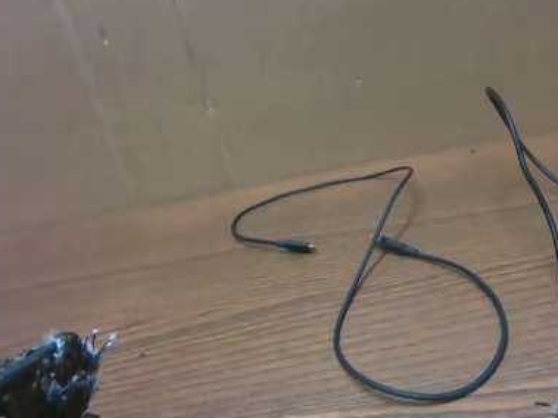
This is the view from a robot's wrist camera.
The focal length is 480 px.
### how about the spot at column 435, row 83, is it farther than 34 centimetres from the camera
Yes.

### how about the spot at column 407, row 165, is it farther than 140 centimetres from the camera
No.

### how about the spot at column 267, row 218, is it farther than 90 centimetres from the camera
No.

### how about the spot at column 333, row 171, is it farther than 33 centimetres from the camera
Yes.

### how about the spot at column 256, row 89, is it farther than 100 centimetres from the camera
No.

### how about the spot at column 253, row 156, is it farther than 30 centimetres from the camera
Yes.

